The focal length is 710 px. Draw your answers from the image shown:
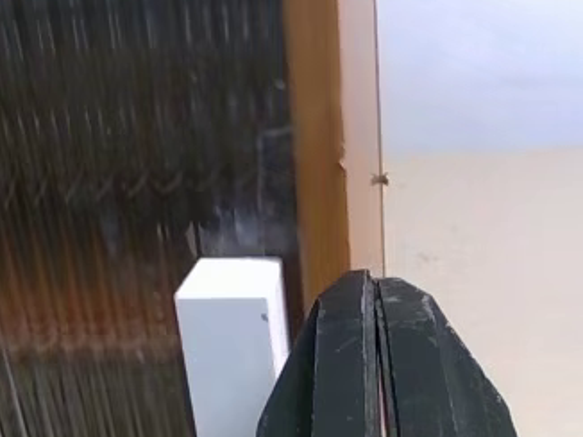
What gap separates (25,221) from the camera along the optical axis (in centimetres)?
16.8

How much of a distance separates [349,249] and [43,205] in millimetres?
76

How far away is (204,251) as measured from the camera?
162mm

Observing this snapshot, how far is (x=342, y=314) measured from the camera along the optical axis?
9.2 centimetres

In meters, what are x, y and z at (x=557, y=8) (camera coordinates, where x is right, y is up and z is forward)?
(0.355, 0.281, 0.955)

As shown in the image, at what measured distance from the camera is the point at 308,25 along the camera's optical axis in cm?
14.1

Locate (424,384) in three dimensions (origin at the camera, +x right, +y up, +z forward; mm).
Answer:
(15, -18, 77)

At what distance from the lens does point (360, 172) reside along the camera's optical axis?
0.139m

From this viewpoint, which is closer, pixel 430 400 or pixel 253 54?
pixel 430 400

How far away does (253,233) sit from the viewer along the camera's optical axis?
0.152 meters

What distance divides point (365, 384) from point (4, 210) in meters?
0.119

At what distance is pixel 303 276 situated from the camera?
0.450 feet

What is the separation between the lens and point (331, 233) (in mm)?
134

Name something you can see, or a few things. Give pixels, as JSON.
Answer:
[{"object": "white handle", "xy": [229, 366]}]

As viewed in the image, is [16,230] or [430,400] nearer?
[430,400]

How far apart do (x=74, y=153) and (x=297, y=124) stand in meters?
0.053
